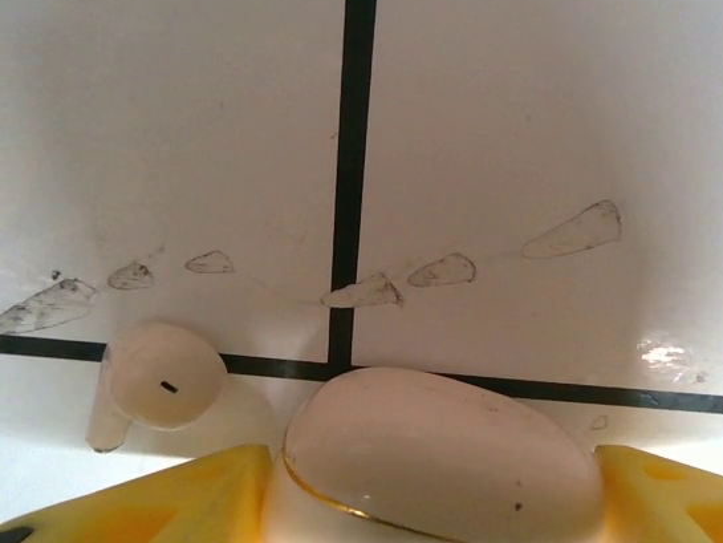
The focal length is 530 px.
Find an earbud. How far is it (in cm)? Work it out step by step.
Position in the image: (163, 376)
Endpoints: (131, 328), (164, 429)
Size in the image = √((164 - 131)² + (429 - 328)²) = 106 px
Real size ≈ 1.7 cm
Distance from the camera = focal length · real size / size in the image = 530 · 1.7 / 106 = 8.5 cm
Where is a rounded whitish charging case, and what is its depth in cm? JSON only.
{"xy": [419, 483], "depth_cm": 7.2}
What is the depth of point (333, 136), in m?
0.073
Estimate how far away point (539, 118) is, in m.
0.072
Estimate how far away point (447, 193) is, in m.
0.076
